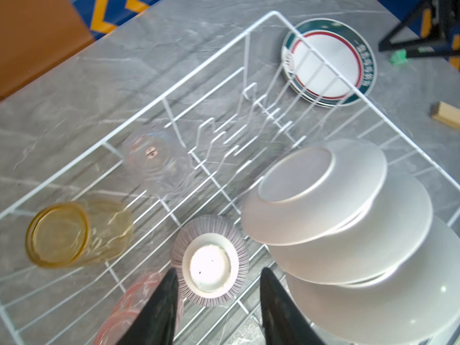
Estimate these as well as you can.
Relative to the amber tumbler located at (70, 233), is steering to the right a move toward or away from it?

Away from.

To bring the amber tumbler located at (70, 233) and the gripper together by moving only the gripper, which way should it go in the camera view: right or left?

Left.

